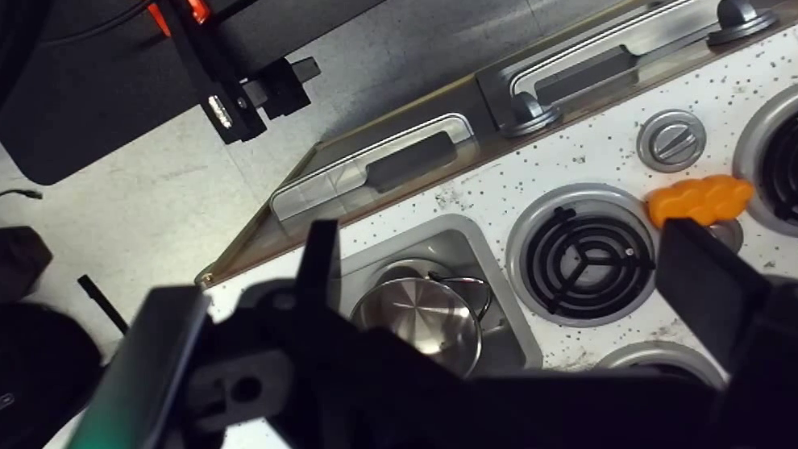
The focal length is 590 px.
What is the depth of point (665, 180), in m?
0.511
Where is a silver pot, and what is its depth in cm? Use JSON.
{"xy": [409, 305], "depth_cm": 59.1}
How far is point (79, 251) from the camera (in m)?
1.247
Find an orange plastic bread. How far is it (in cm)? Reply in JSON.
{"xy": [710, 198], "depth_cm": 49.3}
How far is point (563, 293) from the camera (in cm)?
53.9
